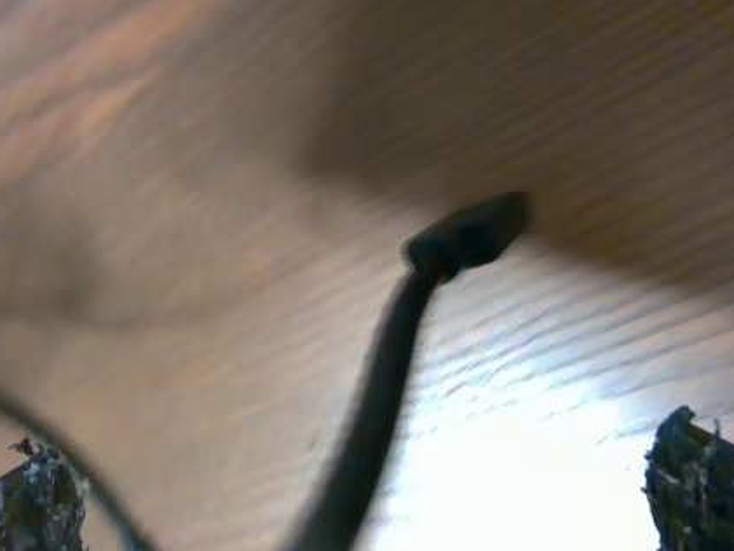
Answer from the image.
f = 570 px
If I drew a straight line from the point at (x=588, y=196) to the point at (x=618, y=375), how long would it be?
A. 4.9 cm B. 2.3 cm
A.
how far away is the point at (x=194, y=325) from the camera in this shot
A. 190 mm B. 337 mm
A.
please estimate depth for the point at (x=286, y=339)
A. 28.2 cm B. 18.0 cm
B.
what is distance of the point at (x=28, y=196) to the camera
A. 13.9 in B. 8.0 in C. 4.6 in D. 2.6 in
B.
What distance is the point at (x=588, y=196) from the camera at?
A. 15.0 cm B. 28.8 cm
A.
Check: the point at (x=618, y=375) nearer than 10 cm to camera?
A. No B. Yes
A.
